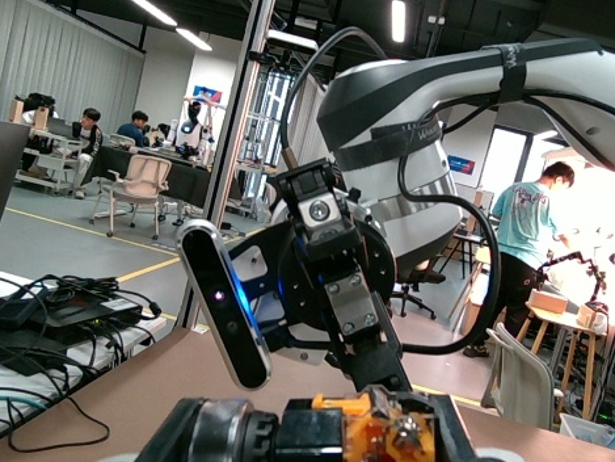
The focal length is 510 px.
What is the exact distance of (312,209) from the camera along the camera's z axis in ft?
0.986

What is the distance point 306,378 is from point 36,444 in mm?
593

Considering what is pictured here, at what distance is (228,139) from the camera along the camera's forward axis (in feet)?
4.067

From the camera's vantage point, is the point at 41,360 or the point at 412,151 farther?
the point at 41,360

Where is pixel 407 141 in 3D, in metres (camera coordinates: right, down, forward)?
(0.080, -0.072, 0.402)

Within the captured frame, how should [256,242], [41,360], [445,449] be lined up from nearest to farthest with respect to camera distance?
[445,449] → [256,242] → [41,360]

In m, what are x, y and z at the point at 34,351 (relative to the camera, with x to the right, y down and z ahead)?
(-0.499, 0.220, 0.974)

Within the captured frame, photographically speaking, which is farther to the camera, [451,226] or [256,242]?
[451,226]

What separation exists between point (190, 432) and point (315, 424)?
34 mm

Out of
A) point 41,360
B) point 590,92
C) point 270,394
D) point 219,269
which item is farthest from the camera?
point 270,394

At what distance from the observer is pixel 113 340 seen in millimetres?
1118

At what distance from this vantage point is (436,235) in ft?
1.362

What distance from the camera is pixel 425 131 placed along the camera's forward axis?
1.327 ft

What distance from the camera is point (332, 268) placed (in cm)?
30.3

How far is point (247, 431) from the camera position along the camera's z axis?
0.142m

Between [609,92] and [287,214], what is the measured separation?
0.963ft

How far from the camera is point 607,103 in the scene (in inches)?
15.76

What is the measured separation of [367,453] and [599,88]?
1.294ft

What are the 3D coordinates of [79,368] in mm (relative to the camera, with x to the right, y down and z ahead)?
(-427, 257, 991)

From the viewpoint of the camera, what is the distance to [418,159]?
410 mm

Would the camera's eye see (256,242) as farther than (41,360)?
No

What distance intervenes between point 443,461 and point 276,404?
968 mm

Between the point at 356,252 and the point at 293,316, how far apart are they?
0.057 meters
